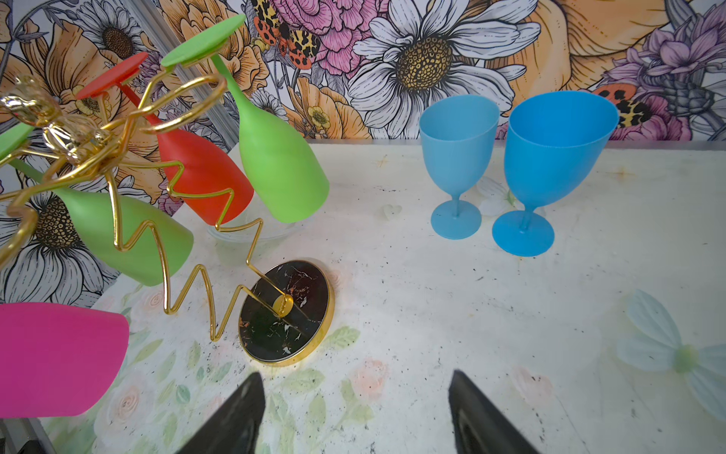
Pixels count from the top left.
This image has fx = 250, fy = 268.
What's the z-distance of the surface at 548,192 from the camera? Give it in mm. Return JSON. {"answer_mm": 259}
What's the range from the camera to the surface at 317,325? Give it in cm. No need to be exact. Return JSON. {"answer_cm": 36}
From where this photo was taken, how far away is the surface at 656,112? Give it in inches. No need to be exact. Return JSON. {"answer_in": 15}
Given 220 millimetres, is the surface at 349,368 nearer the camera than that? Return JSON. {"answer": false}
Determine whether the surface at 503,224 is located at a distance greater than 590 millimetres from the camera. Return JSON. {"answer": false}
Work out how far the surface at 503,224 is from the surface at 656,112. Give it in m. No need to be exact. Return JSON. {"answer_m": 0.27}
